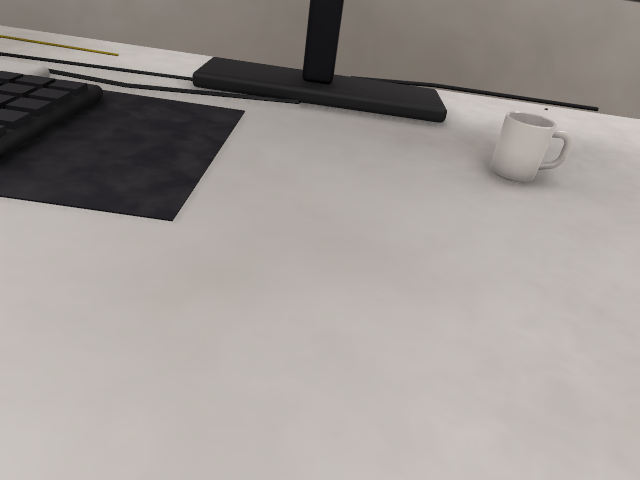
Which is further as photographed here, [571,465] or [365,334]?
[365,334]

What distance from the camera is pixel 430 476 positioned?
0.290 metres

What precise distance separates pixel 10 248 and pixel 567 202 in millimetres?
666

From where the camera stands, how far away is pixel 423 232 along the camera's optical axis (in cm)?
54.2

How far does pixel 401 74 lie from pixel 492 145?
4.065 ft

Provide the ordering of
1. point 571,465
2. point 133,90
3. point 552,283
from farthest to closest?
1. point 133,90
2. point 552,283
3. point 571,465

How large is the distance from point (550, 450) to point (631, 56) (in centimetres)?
206.5

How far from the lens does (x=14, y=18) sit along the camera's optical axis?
1943 millimetres

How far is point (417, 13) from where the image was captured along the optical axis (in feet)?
6.025

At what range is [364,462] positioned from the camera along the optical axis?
0.292 m

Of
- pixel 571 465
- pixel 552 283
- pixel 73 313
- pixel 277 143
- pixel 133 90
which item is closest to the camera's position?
pixel 571 465

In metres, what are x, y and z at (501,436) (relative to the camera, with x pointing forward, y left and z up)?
(0.321, -0.122, -0.132)

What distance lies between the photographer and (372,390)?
13.39 inches

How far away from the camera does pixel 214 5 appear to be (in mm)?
1868

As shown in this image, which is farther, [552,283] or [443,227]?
[443,227]

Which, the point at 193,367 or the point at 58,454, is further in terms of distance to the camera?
the point at 193,367

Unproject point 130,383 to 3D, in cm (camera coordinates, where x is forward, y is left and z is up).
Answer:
(31.9, 12.6, -9.6)

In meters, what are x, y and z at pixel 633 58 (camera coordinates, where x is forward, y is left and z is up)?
(1.870, -1.226, 0.710)

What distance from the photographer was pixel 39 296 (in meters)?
0.377

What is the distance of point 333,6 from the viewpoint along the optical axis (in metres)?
0.840

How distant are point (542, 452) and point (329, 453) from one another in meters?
0.142

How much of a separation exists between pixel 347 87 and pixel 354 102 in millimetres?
54

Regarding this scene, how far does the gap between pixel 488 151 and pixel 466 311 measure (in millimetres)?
455
